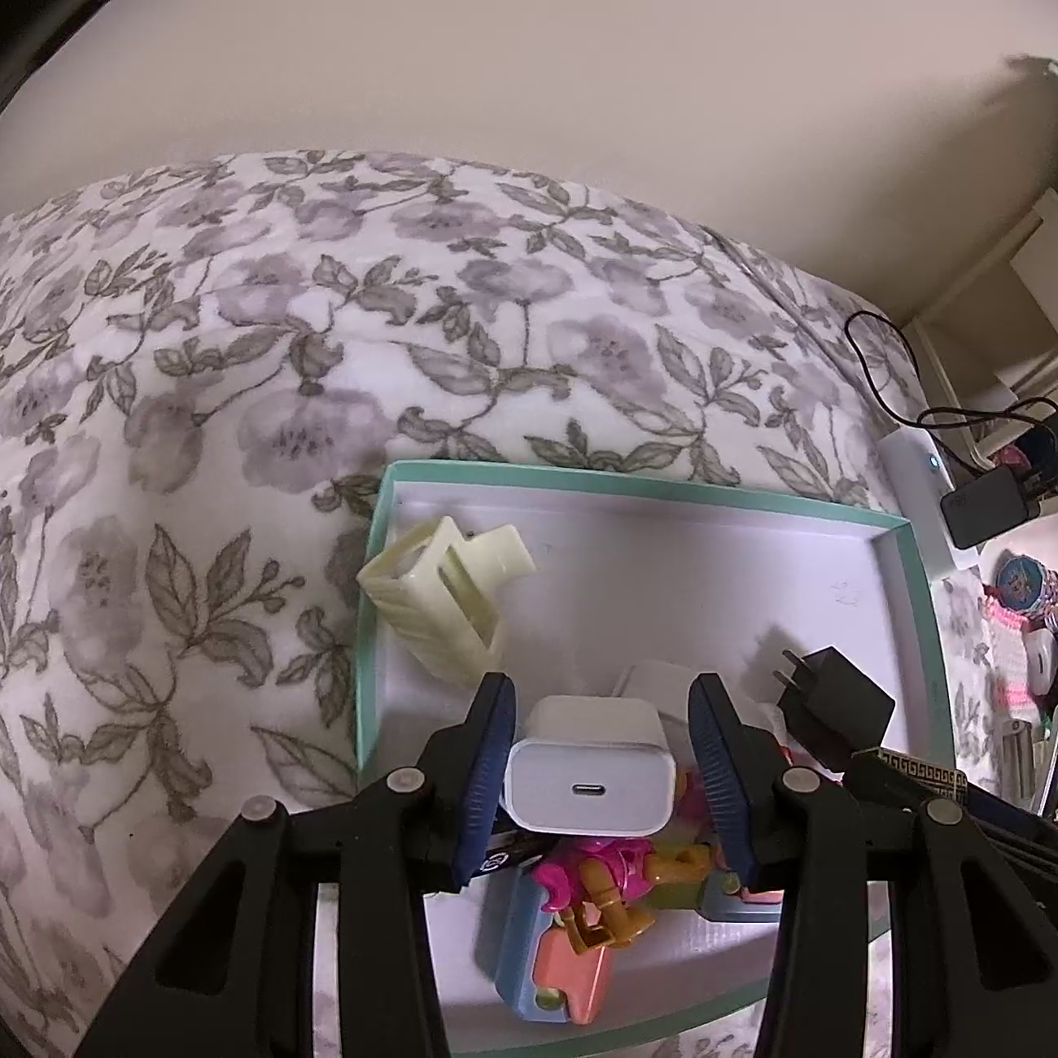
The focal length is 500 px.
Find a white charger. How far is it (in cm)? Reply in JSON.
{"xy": [588, 782], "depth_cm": 10.6}
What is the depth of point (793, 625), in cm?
24.5
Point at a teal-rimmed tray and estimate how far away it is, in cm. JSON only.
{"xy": [641, 481], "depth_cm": 21.0}
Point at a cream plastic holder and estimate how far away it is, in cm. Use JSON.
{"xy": [446, 595], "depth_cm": 15.2}
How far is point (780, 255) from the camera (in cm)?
42.8
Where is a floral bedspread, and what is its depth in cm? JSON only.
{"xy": [194, 408], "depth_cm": 17.6}
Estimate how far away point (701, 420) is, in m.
0.27
